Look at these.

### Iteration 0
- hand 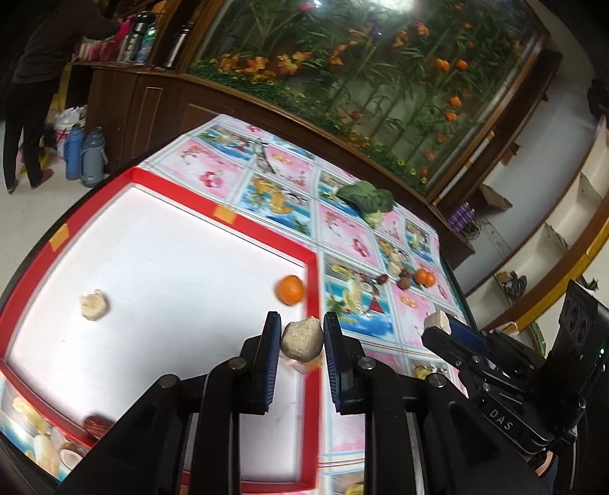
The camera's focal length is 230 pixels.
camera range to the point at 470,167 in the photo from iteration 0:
126.5 cm
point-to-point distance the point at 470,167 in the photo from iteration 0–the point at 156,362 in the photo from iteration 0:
187.6 cm

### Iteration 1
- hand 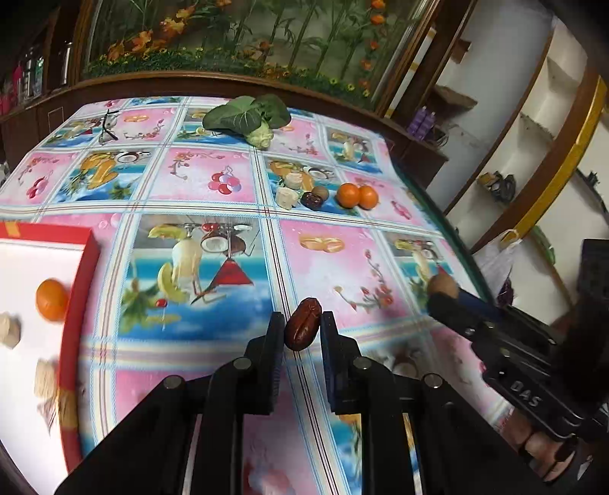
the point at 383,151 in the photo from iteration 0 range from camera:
123.5 cm
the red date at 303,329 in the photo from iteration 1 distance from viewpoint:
10.7 cm

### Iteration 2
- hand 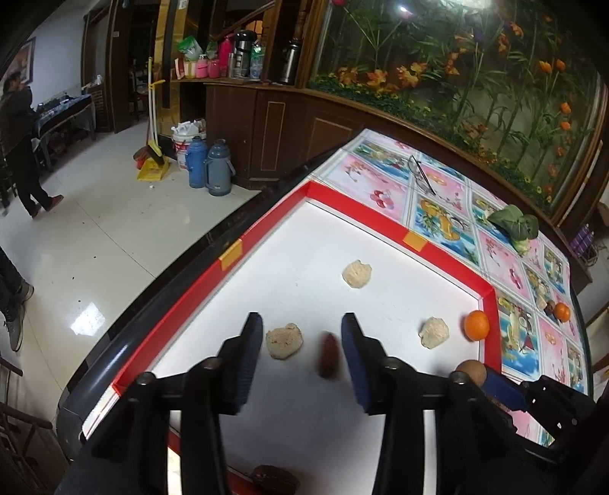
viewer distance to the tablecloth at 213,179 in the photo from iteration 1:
24.6 cm
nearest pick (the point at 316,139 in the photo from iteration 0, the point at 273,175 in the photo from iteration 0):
the point at 273,175 in the photo from iteration 0
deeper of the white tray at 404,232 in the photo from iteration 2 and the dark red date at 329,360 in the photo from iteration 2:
the white tray
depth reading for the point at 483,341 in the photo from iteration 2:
17.5 cm
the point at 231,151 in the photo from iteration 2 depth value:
132.1 cm
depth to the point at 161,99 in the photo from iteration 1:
32.0 cm
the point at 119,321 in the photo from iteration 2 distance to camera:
14.3 cm
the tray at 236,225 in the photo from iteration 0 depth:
25.6 cm
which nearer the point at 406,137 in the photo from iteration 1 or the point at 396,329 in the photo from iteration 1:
the point at 396,329 in the photo from iteration 1
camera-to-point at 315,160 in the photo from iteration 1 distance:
36.4 cm
